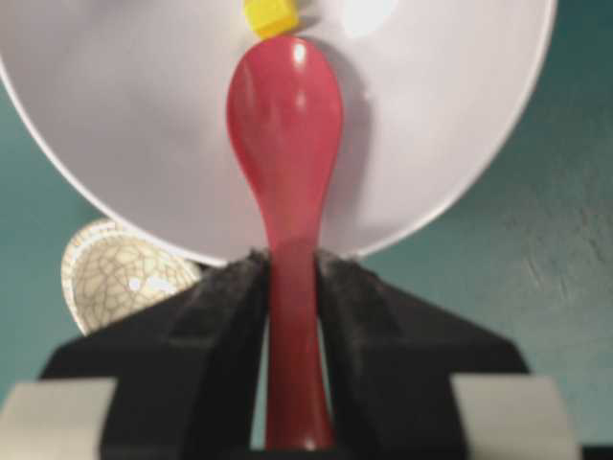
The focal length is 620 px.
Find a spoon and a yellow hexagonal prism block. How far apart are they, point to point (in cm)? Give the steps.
Spoon: pixel (285, 126), depth: about 18.1 cm
Yellow hexagonal prism block: pixel (270, 15), depth: about 19.8 cm
Difference across the image: about 3.9 cm
Depth difference = 19.8 - 18.1 = 1.7 cm
Straight-line distance = sqrt(difference across the image^2 + depth difference^2) = sqrt(3.9^2 + 1.7^2) = 4.3 cm
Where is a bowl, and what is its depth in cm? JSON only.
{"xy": [450, 172], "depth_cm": 16.0}
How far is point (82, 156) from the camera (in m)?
0.190
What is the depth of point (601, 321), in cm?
23.4
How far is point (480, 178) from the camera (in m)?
0.226
